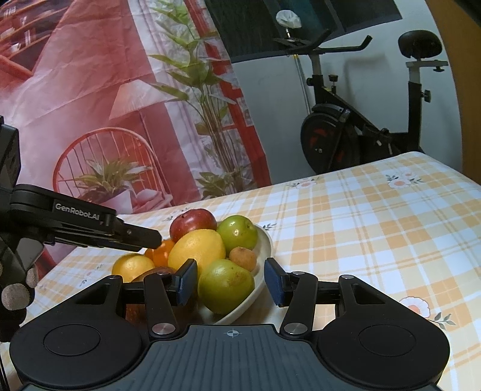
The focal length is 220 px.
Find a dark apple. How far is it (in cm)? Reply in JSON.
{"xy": [194, 219], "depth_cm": 25.4}
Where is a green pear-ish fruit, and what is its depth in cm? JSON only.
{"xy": [224, 285], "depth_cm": 16.1}
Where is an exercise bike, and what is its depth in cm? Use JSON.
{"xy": [338, 139], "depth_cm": 107.0}
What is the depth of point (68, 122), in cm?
57.7
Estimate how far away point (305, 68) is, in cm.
133.3
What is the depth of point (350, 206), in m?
0.265
